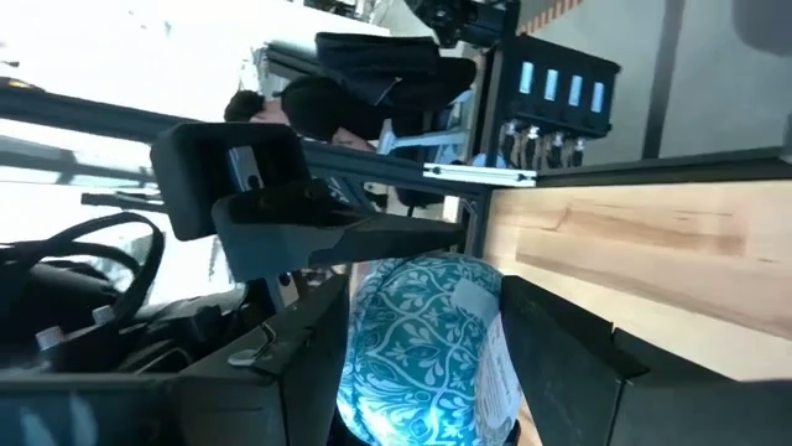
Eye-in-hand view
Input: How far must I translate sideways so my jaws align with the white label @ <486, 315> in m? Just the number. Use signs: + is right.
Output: 0.012
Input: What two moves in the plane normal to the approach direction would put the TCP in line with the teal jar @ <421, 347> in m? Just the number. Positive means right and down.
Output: (-0.005, 0.005)
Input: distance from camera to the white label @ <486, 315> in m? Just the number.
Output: 0.102
